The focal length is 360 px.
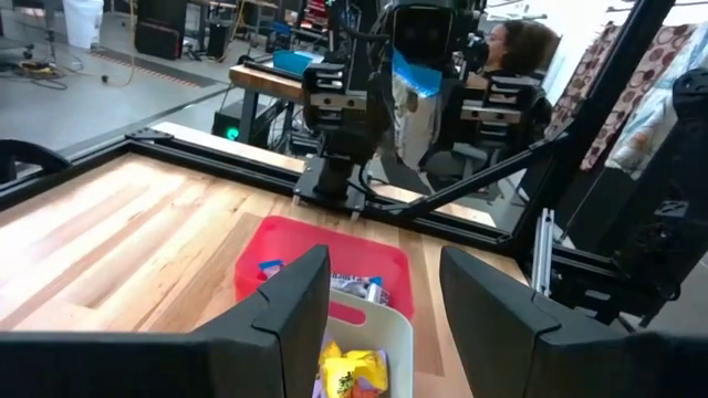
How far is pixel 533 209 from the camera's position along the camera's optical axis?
0.619 meters

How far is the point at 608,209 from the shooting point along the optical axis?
237.7cm

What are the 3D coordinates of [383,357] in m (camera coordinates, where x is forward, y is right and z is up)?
(0.330, 0.025, -0.144)

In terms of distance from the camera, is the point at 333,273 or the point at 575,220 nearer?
the point at 333,273

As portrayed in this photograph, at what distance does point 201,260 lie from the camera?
1.446ft

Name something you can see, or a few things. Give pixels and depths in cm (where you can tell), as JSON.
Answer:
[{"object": "bar", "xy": [355, 286]}, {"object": "pink bin", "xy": [360, 257], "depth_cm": 45.8}]

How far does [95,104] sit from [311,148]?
1.931 meters

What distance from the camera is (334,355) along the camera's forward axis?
31.2 centimetres

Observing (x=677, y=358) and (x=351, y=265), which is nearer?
(x=677, y=358)

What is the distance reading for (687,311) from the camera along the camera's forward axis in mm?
2148

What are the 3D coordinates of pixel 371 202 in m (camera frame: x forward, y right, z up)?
(0.660, 0.027, -0.002)

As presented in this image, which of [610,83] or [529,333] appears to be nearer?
[529,333]

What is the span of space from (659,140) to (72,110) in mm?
4108

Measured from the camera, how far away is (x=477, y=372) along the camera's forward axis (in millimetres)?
81

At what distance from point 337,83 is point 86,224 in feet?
1.212

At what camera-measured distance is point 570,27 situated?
3839mm

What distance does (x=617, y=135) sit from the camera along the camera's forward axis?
2.829 metres

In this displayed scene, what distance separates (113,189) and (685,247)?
95.4cm
